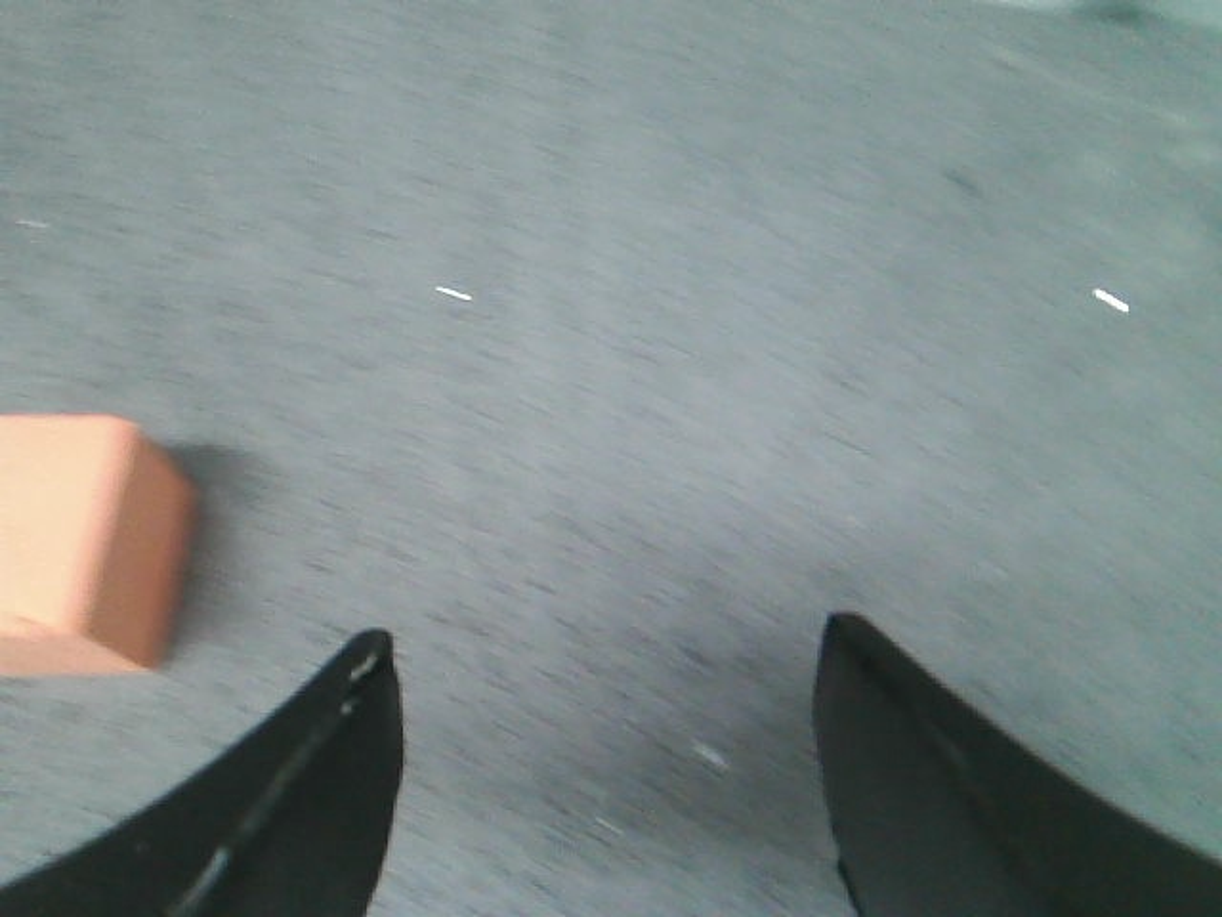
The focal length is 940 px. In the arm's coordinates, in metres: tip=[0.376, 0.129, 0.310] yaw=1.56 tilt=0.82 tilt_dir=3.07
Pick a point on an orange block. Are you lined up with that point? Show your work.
Orange block: pixel (96, 505)
Spot straight below the gripper: (587, 824)
Offset right in the image ≈ -0.134 m
Offset up in the image ≈ 0.077 m
Image right, in the arm's axes = (cos(yaw), sin(yaw)) = (cos(1.56), sin(1.56)) = (0.011, 1.000)
Image up, in the arm's axes = (-sin(yaw), cos(yaw)) = (-1.000, 0.011)
Move = offset right × image right + offset up × image up = -0.134 × (0.011, 1.000) + 0.077 × (-1.000, 0.011) = (-0.078, -0.133) m
Goal = tip + move = (0.376, 0.129) + (-0.078, -0.133) = (0.298, -0.004) m
Length of the move = √((-0.078)² + (-0.133)²) = 0.154 m
Lined up (within 0.02 m)? 0.154 ≥ 0.02, so no
